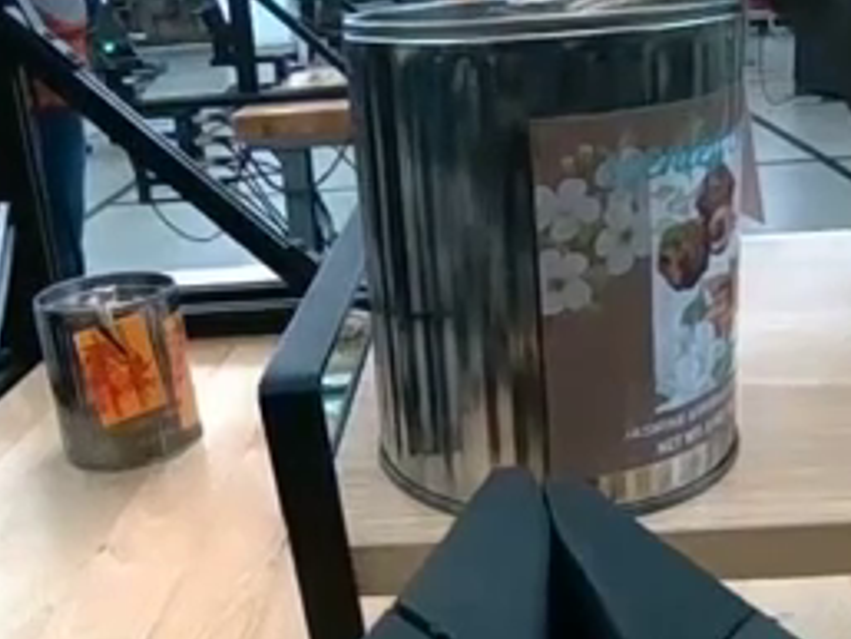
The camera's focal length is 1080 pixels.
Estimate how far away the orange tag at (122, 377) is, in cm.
56.5
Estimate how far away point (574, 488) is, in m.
0.100
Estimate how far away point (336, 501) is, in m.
0.189
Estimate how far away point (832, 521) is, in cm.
19.0
